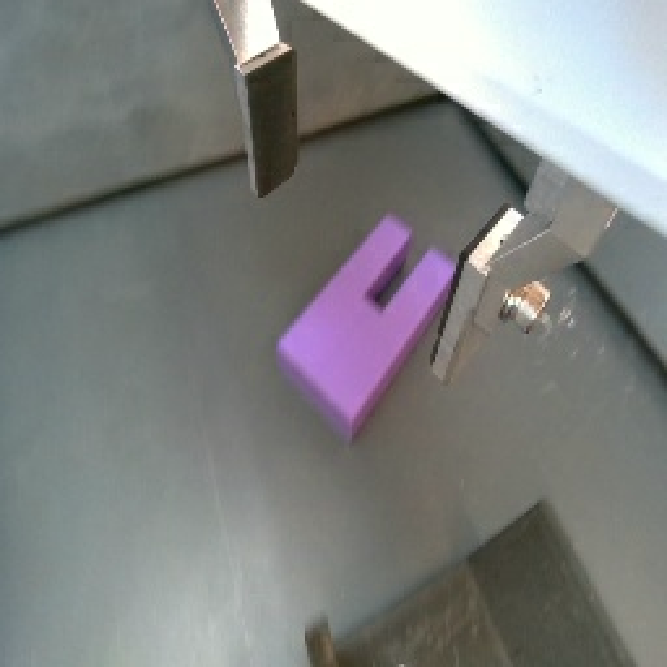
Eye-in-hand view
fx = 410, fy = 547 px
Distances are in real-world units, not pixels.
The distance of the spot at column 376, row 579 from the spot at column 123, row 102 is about 27.5 cm.
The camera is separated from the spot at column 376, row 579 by 18.6 cm.
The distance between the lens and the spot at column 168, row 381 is 22.8 cm.
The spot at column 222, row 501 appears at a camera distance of 20.0 cm.
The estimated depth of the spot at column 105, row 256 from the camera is 26.8 cm.
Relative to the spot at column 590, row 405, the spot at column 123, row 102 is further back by 5.0 cm.
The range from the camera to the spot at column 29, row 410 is 21.9 cm.
